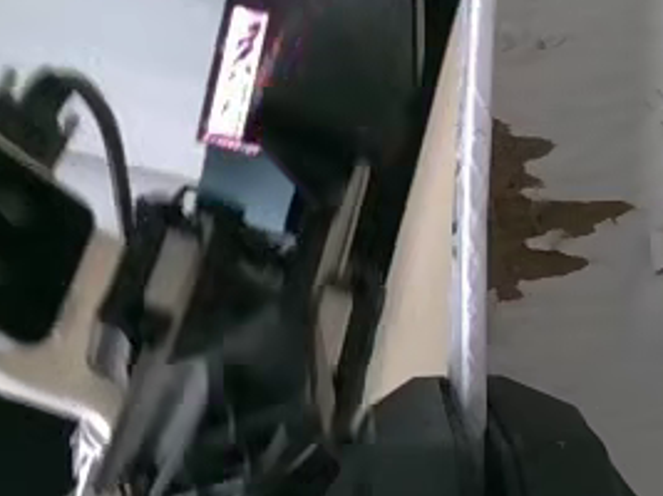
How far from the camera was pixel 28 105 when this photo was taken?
23.5cm

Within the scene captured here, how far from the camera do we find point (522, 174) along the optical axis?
13.8 centimetres

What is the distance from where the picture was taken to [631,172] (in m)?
0.14

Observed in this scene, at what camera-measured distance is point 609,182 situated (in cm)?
13.8

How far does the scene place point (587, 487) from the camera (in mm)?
71

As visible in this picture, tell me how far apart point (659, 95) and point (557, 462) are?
8.6cm

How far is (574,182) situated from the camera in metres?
0.14

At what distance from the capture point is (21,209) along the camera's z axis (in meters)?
0.22

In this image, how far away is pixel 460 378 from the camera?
0.284 ft

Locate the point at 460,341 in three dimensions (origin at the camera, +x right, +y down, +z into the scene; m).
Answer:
(0.012, 0.009, 0.090)

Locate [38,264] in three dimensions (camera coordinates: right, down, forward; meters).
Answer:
(-0.066, 0.004, 0.225)

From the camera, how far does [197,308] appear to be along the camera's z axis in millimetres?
226

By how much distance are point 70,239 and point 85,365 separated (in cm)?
3.0

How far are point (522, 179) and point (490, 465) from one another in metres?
0.07

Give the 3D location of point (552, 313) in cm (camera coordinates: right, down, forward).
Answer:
(3.0, 0.9, 13.2)
